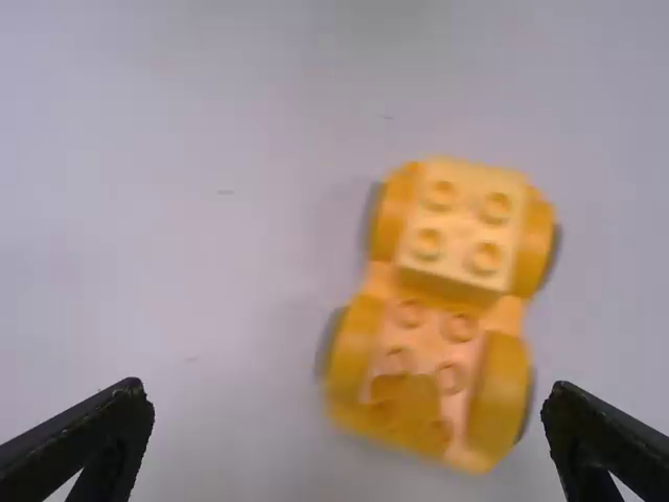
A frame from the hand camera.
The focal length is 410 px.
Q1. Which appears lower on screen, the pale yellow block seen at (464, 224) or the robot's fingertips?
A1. The robot's fingertips.

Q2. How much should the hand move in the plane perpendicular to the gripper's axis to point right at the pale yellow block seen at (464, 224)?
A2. 35 millimeters right / 28 millimeters up.

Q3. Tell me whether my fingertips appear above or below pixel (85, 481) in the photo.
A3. Above.

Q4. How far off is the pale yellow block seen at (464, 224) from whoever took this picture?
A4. 121 millimeters.

